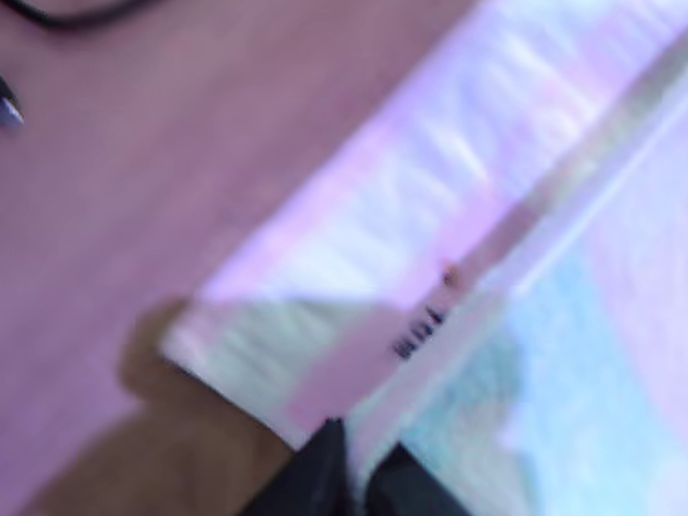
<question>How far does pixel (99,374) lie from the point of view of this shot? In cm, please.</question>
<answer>24.8 centimeters</answer>
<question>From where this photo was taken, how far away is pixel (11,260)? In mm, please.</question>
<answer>268 millimeters</answer>
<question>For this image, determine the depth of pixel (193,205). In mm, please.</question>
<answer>268 millimeters</answer>
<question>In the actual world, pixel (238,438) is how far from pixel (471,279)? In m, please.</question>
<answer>0.082 meters</answer>
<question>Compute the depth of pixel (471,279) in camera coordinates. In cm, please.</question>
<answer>24.6 centimeters</answer>
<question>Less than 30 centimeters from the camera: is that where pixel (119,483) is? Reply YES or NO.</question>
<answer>YES</answer>
